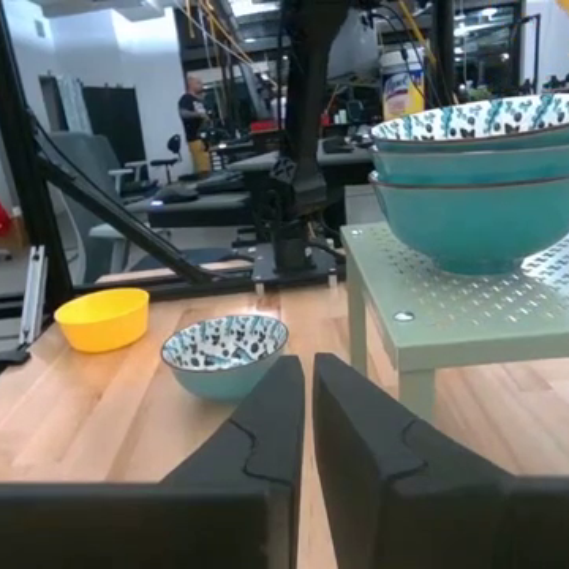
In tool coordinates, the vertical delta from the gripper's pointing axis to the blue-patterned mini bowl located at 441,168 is 0.9 inches up.
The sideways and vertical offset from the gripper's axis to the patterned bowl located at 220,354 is 2.0 inches to the left and 7.6 inches down.
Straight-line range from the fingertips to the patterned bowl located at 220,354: 16.5 inches.
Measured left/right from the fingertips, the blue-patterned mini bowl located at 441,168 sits 2.9 inches to the right.
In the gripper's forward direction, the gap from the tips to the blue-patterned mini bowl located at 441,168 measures 5.7 inches.
